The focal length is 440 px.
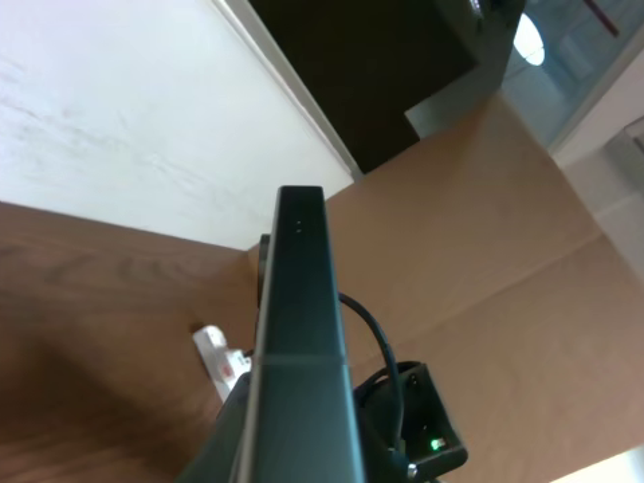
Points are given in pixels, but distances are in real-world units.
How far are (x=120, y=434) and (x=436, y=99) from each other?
41.45 inches

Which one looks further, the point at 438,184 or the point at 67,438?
the point at 438,184

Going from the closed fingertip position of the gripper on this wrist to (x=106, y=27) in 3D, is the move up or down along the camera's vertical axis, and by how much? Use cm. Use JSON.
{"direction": "up", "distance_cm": 23.1}

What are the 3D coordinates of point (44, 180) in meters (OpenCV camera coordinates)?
(-0.351, -0.077, 0.534)

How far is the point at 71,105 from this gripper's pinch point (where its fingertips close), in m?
0.474

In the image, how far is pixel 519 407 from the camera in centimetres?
100.0

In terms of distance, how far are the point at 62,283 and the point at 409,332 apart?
0.794m

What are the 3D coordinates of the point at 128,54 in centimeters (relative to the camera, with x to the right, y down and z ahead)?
(-19.6, -18.9, 42.9)

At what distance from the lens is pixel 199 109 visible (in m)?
0.564

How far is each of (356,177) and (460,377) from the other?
1.856 feet

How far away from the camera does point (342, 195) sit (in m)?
1.197

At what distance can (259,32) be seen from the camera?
1.726 feet

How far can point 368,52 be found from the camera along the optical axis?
0.980 metres

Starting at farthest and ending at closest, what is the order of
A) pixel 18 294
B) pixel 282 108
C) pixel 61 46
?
pixel 282 108 > pixel 18 294 > pixel 61 46

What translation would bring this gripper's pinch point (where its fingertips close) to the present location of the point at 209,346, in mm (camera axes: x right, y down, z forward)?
(-191, 149, 655)

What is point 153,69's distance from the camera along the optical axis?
18.18 inches

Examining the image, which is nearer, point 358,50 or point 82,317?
point 82,317

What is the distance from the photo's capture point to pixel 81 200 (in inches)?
24.20

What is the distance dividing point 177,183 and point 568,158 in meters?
3.154

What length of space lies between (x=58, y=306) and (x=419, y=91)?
3.104ft

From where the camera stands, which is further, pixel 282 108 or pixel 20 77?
pixel 282 108

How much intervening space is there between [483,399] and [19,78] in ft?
3.436

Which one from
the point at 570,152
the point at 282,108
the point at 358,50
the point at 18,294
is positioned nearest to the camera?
the point at 18,294

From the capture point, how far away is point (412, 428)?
0.272m

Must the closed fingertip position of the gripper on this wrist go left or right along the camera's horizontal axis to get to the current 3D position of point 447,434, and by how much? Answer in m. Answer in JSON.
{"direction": "right", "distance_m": 0.081}

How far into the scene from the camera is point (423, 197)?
1126 mm

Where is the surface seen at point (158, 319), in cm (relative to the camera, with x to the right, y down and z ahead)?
(-26.5, 12.7, 69.5)
